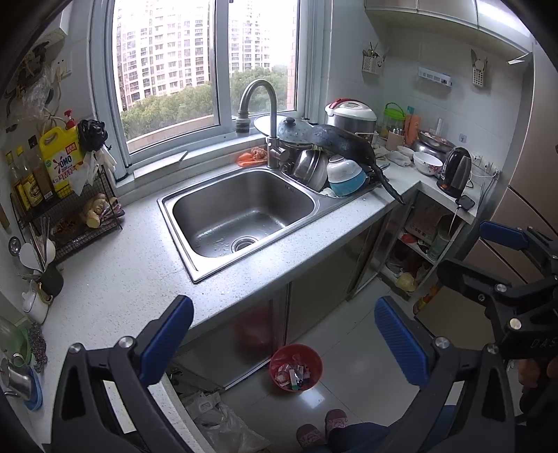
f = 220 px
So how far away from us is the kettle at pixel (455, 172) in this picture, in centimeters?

63.1

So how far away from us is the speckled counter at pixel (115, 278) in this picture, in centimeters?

38.6

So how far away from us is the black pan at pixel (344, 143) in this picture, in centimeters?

59.7

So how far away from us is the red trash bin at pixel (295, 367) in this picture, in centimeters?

83.1

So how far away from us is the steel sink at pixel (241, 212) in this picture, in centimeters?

84.1

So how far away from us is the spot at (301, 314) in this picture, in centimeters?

75.4

